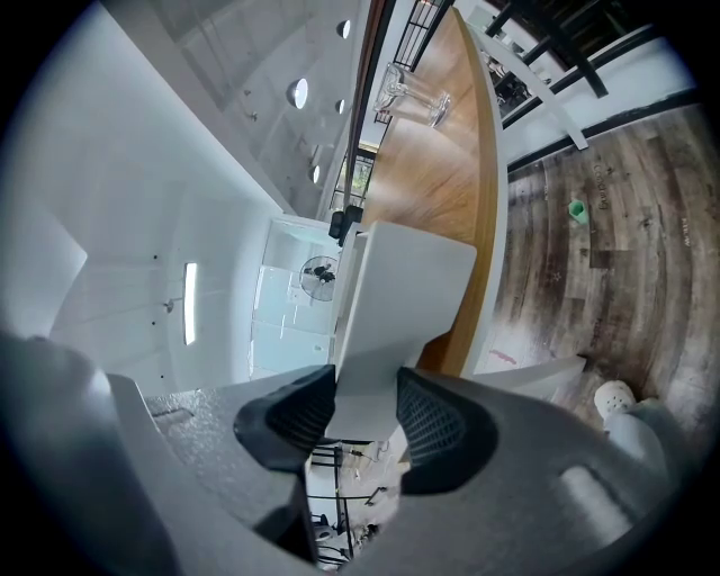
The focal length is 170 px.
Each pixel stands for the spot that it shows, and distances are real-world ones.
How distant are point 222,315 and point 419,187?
4090 millimetres

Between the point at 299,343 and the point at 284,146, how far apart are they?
539.9cm

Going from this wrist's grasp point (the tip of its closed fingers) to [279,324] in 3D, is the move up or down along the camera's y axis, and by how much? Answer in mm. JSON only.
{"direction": "down", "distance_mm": 720}

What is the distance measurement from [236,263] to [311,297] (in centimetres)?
165.7

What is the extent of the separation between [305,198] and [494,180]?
6.60 meters

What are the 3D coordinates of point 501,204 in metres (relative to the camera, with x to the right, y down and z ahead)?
(0.115, -0.068, 0.111)

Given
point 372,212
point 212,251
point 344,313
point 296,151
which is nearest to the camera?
point 344,313

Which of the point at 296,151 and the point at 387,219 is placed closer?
the point at 387,219

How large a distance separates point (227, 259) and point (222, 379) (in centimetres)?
280.8

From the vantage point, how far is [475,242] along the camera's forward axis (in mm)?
115

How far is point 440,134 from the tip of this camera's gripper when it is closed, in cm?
30.9

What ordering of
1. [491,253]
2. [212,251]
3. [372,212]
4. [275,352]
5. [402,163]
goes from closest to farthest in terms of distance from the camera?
[491,253] < [402,163] < [372,212] < [212,251] < [275,352]

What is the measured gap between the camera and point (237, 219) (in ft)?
9.23

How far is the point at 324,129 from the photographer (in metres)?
4.47

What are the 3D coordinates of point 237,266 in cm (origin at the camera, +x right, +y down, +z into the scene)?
(-246.8, -39.4, 292.1)

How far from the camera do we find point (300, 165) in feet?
17.19

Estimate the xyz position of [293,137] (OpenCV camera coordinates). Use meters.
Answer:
(-2.168, -4.618, 4.092)

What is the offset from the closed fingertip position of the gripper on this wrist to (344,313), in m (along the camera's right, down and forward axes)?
(-0.022, -0.009, 0.165)

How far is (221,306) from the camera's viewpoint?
2.89m

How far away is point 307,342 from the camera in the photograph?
10.706 ft

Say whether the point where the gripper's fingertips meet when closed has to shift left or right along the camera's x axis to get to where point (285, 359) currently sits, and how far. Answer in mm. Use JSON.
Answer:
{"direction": "left", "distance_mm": 1617}

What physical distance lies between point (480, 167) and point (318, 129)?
692.1 centimetres

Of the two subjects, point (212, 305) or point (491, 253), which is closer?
point (491, 253)

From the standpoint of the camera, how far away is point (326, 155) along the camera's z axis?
5198 millimetres

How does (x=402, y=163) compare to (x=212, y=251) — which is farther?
(x=212, y=251)

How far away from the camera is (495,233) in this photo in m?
0.11

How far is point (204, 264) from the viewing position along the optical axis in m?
2.47
